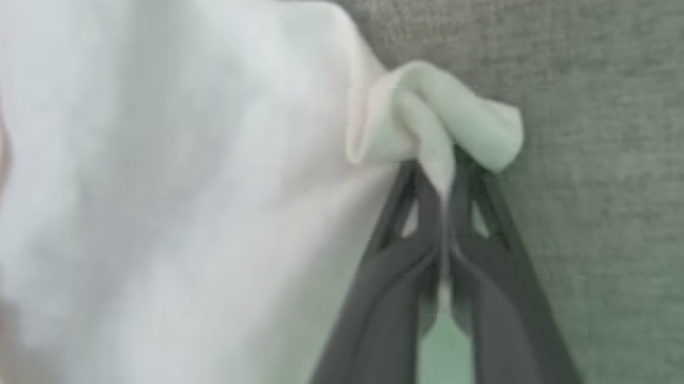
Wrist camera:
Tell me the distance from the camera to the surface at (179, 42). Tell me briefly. Depth: 9.3 cm.
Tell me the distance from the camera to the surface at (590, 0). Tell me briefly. Depth: 7.7 cm.
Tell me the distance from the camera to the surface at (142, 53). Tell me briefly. Depth: 9.4 cm.
